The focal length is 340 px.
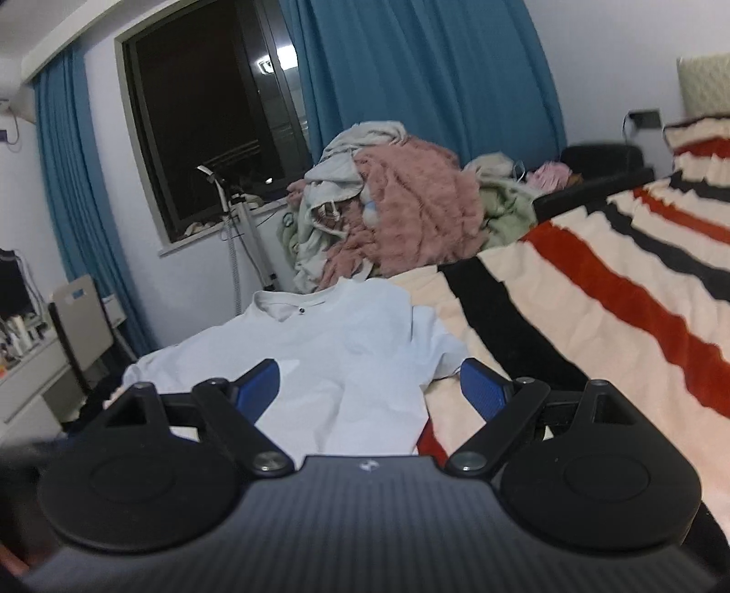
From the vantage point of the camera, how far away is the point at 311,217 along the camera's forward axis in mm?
1241

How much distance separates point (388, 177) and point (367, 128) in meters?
0.343

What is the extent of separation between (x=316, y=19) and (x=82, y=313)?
5.856 feet

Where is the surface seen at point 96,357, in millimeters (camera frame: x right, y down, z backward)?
(-1218, 329, -1106)

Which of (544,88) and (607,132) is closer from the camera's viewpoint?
(607,132)

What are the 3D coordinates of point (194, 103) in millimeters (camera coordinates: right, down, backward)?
(-1025, -1047, -1565)

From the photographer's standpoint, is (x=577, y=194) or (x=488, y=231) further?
(x=488, y=231)

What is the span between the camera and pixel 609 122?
122.9 cm

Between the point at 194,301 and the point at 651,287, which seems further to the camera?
the point at 194,301

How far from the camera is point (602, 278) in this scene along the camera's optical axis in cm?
46.6

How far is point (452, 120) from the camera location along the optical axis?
156.2 centimetres

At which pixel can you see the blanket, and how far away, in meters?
(616, 319), 0.380 meters

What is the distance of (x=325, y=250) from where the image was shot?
130.0 centimetres

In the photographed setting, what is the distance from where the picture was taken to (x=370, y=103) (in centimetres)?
151.4

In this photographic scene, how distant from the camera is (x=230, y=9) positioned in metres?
1.391

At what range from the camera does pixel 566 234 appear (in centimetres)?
58.7

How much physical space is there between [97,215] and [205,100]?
3.060 ft

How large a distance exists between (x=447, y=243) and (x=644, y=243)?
703mm
